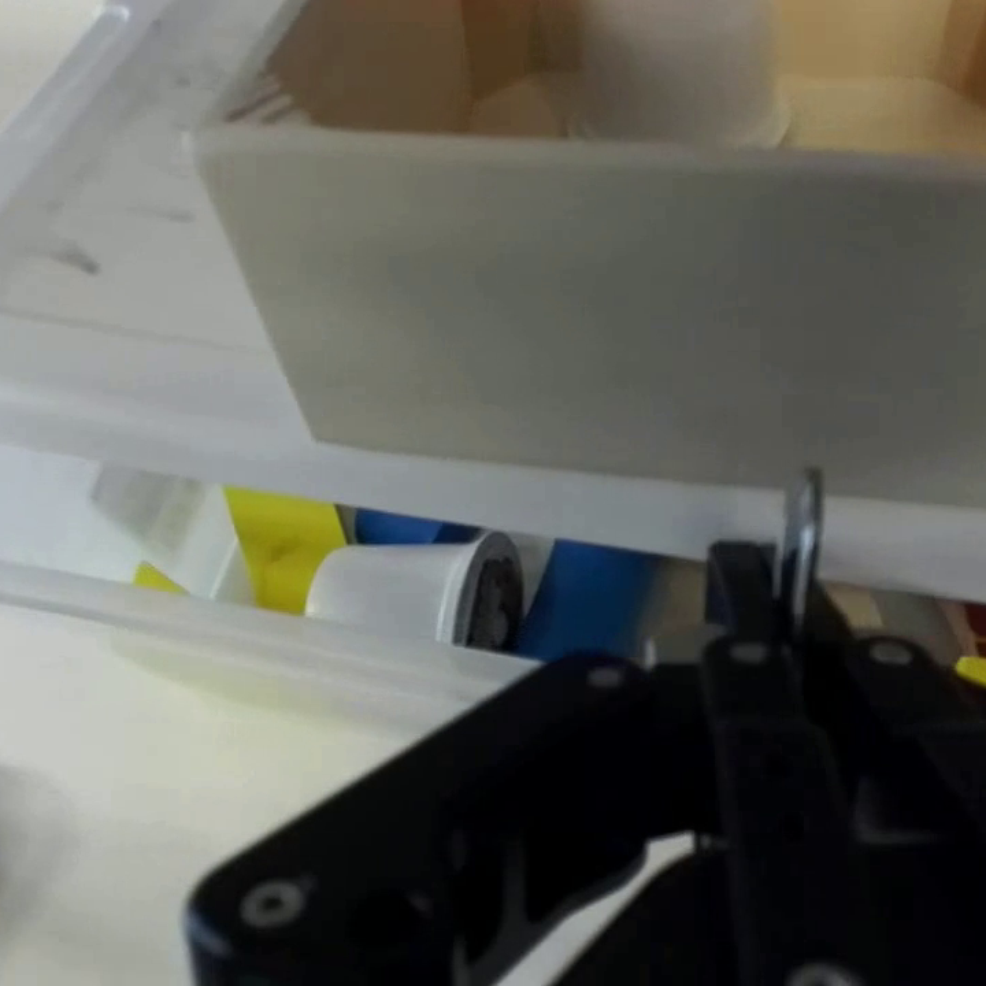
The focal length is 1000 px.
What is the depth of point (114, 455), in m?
0.194
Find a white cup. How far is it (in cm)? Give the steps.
Location: (675, 52)
Opposite edges: (582, 73), (774, 73)
Size in the image = 774 - 582 = 192 px
Physical size ≈ 4.4 cm
Distance from the camera = focal length * physical size / size in the image = 1000 * 4.4 / 192 = 22.9 cm
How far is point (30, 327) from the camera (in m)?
0.206
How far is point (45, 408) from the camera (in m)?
0.195
